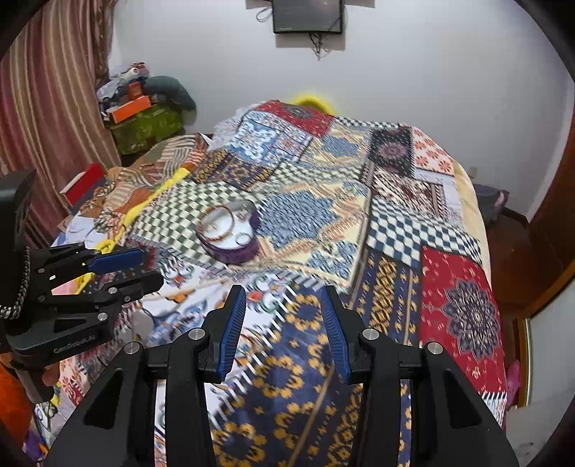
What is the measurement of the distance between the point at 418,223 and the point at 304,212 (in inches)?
7.36

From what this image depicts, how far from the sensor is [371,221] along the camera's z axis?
0.289 metres

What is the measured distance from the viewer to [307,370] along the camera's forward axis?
16.4 cm

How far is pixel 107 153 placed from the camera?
50.68 inches

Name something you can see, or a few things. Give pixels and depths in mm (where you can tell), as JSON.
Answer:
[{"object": "bedspread", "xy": [395, 230], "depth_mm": 288}, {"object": "striped curtain", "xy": [47, 119]}, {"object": "bangle", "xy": [219, 224]}]

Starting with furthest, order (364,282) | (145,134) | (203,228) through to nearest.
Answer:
(145,134) → (203,228) → (364,282)

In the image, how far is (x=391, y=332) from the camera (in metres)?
0.191

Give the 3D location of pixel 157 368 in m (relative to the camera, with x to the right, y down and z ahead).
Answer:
(-0.044, 0.047, 0.061)

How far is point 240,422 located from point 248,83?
1.621 meters

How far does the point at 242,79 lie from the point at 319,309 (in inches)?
60.62

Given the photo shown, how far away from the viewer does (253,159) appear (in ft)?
1.782

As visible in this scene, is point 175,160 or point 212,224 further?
point 175,160

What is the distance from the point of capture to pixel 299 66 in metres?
1.059

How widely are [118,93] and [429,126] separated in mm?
2128

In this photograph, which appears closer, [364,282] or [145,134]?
[364,282]

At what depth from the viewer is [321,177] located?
0.427 meters

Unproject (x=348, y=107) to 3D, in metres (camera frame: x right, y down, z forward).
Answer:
(0.430, -0.815, 1.176)

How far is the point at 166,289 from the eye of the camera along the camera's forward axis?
0.275 metres
